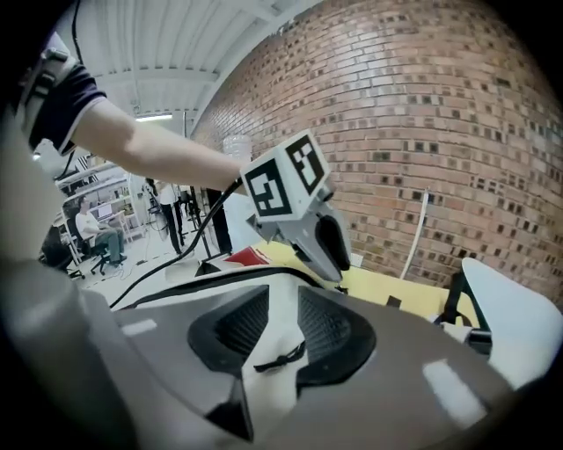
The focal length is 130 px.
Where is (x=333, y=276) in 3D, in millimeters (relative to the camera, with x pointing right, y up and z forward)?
(67, -76, 170)

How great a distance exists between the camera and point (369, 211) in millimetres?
689

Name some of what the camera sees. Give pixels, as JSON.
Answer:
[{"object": "short black pull cord", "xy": [283, 359]}]

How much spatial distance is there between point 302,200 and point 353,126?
2.573 ft

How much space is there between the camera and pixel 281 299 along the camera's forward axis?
175 millimetres

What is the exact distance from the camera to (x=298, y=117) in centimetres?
79.5

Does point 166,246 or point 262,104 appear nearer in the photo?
point 262,104

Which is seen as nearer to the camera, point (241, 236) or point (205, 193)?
point (241, 236)

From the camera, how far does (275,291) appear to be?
0.589ft

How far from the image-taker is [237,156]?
0.98 meters

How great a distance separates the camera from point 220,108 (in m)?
1.49

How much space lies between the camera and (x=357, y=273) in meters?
0.28

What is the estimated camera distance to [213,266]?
0.22 meters

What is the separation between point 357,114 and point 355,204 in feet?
1.68

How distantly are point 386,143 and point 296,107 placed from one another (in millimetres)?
649

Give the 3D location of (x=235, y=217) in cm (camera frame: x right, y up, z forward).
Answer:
(-41.7, 3.4, 107.4)

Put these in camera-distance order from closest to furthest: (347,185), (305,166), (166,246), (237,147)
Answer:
(305,166)
(347,185)
(237,147)
(166,246)

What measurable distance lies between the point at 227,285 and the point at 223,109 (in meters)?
2.22
